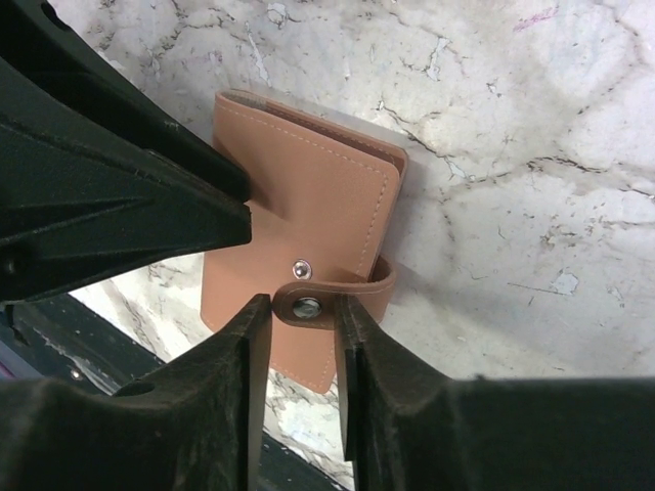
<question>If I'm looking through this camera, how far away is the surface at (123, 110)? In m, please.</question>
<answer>That's 0.139 m.</answer>
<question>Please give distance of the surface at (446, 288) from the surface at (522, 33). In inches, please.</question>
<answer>approx 3.3 in</answer>
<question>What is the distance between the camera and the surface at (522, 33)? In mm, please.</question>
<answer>Roughly 118 mm from the viewpoint.</answer>
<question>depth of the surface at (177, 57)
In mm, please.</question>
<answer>That's 181 mm.</answer>
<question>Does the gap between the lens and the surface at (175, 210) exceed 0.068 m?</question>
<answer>yes</answer>
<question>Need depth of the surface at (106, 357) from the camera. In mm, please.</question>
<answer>About 325 mm from the camera.</answer>
